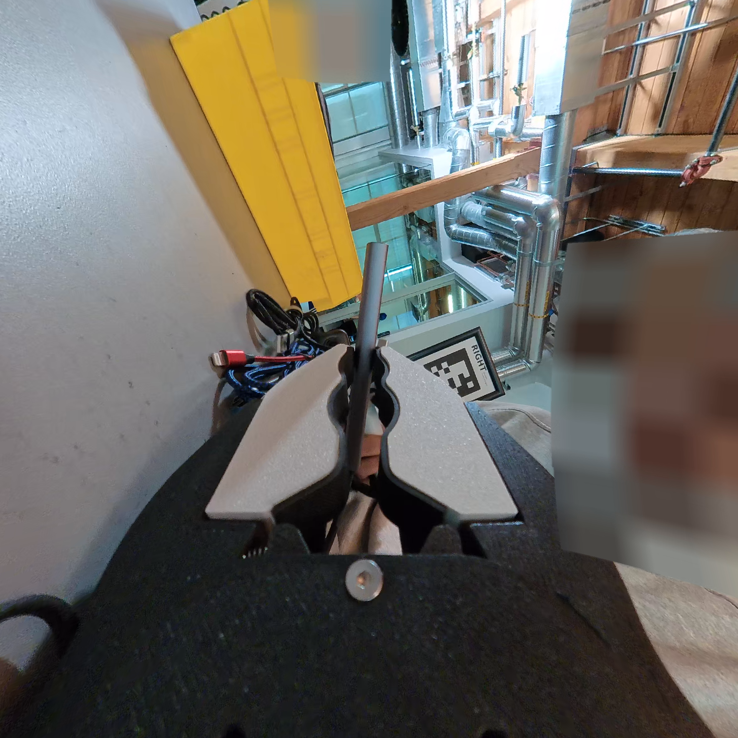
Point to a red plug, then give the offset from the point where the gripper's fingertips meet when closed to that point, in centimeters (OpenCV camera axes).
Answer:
[229, 356], offset (-6.5, 0.3, 0.5)

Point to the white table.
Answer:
[100,279]

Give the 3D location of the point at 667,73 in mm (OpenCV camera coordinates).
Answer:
(2079, -2061, 2160)

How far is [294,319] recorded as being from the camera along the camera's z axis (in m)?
0.273

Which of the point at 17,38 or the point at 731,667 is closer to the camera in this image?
the point at 17,38

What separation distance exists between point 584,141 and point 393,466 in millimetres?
3849

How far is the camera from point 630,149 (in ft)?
7.259

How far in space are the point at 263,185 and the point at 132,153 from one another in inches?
8.54

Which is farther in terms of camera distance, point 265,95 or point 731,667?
point 265,95

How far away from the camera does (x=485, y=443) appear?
0.079 meters

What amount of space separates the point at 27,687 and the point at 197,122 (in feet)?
1.104

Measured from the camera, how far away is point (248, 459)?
75mm

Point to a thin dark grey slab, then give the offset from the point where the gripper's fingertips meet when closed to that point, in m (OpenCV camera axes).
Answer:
(372, 295), offset (0.003, -0.021, -0.018)

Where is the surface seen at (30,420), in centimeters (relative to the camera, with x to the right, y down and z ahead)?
(-6.6, 1.0, 6.1)

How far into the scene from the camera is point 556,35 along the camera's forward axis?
6.403 ft

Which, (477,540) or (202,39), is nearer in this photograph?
(477,540)

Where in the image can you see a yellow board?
[271, 167]

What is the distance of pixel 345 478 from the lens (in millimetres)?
77

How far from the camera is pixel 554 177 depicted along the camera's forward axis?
2434 millimetres

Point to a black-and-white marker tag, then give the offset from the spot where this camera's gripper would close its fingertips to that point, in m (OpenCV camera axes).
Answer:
(459,369), offset (0.302, 0.011, 0.884)

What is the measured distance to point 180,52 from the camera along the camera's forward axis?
0.819ft

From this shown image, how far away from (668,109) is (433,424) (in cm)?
347.7
